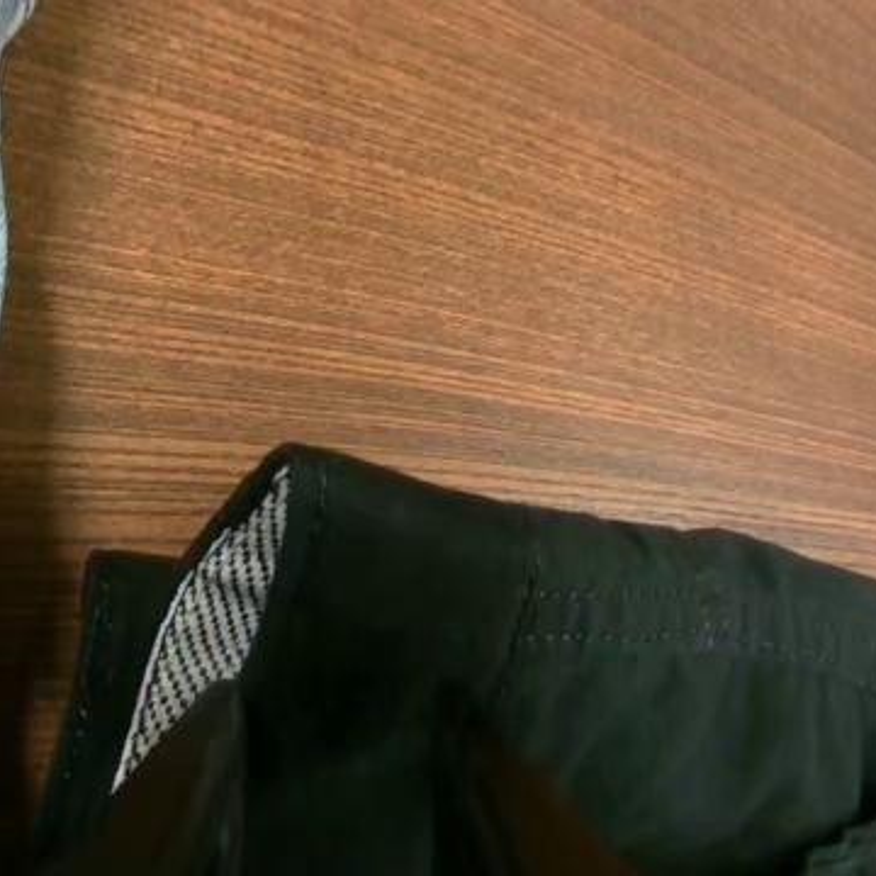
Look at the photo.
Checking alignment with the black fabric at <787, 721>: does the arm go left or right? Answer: Right, that's it.
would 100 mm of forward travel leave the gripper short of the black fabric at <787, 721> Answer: no
